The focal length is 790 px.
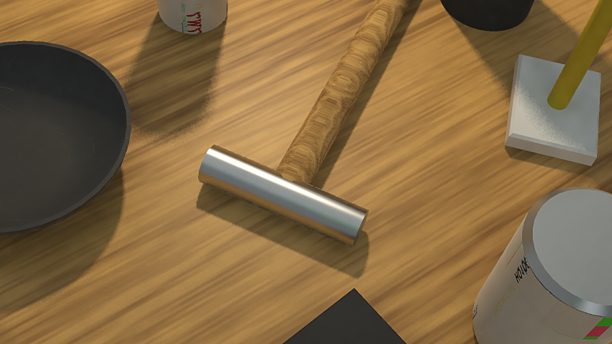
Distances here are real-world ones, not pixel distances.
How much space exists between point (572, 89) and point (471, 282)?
0.157 metres

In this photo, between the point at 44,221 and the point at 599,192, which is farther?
the point at 44,221

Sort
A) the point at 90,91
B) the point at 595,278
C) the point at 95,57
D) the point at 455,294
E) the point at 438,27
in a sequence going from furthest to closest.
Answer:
1. the point at 438,27
2. the point at 95,57
3. the point at 90,91
4. the point at 455,294
5. the point at 595,278

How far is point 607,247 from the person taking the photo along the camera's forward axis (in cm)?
39.4

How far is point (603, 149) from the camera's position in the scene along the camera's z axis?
22.31 inches

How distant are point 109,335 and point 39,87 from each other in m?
0.188

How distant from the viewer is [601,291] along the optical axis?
1.247ft

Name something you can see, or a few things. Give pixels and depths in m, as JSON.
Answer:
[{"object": "hammer", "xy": [312, 144], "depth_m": 0.520}]

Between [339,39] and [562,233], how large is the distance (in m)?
0.270

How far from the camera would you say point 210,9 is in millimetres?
578

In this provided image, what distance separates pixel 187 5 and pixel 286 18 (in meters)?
0.085

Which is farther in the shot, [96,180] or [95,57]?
[95,57]

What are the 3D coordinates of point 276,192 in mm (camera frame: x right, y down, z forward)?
(-19, 13, 498)

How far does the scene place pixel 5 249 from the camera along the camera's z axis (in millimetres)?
490

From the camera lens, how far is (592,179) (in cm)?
55.1

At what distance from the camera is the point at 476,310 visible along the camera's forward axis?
47.5 cm

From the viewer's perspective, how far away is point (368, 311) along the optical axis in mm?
456

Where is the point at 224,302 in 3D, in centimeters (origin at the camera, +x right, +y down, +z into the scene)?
(-5.0, 8.0, 48.1)
